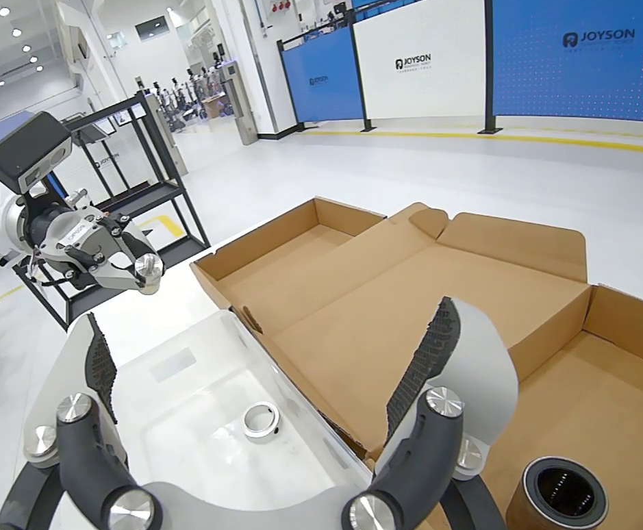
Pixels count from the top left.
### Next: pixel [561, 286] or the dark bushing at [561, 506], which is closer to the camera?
The dark bushing at [561, 506].

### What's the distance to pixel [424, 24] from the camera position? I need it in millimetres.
3138 mm.

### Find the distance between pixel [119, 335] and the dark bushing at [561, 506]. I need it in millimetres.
679 mm.

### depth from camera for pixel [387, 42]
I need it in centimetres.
346.0 cm.

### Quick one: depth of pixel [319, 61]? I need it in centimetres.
414.4 cm.

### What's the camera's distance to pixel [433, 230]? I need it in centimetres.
56.0 cm.

